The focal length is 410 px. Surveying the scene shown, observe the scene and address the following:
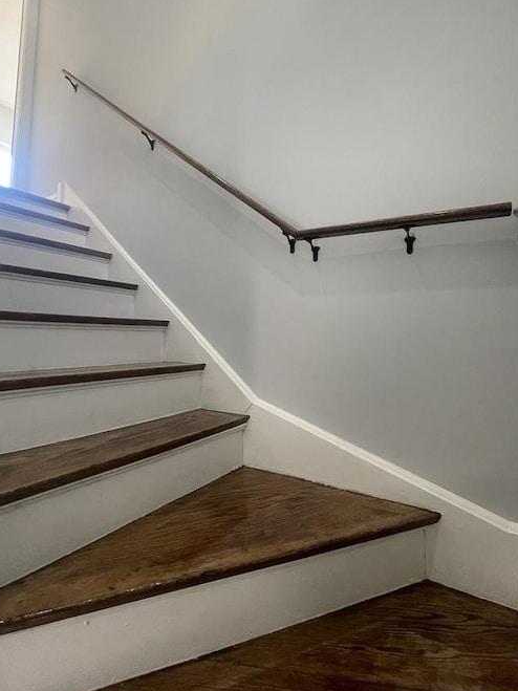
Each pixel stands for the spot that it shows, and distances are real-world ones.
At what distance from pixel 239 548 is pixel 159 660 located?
245 millimetres

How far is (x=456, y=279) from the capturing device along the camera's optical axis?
1182 millimetres

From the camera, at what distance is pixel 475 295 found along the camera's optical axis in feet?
3.79

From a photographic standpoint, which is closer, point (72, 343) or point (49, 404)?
point (49, 404)

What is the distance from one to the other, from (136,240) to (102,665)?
5.46 ft

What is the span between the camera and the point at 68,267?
6.24 feet

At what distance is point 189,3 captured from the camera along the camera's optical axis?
1814mm

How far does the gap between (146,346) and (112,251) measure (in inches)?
26.2

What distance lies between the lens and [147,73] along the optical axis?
1991 mm

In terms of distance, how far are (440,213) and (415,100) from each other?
0.42 metres

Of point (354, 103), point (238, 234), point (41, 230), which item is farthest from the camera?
point (41, 230)

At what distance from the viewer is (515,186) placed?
1092 mm

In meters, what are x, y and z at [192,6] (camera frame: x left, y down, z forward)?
(0.31, -1.59, 1.80)

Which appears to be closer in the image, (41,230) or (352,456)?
(352,456)

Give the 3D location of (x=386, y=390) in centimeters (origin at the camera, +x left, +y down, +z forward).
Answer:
(-39, 13, 131)

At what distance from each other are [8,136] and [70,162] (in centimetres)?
431

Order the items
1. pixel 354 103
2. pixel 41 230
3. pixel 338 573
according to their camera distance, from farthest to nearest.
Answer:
pixel 41 230
pixel 354 103
pixel 338 573

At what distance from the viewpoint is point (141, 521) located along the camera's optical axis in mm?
1122

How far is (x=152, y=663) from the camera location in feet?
2.81

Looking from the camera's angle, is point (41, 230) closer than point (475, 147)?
No

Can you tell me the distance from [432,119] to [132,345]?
4.37ft

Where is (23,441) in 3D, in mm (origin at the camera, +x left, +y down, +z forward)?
(607, 243, 1082)

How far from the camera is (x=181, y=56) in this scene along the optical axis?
1843 millimetres
